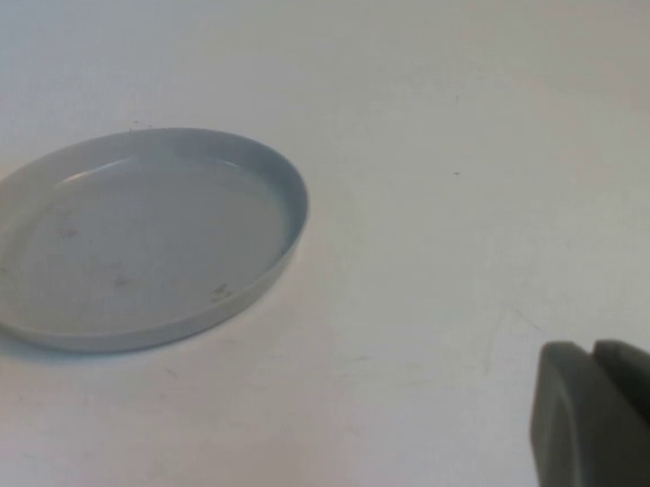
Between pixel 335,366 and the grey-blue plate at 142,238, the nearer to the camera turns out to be pixel 335,366.
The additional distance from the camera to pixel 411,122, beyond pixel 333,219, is 7.8 centimetres.
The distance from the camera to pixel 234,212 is 37.6 centimetres.
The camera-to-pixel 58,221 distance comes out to 37.9 centimetres.
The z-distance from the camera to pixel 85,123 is 47.0 centimetres.
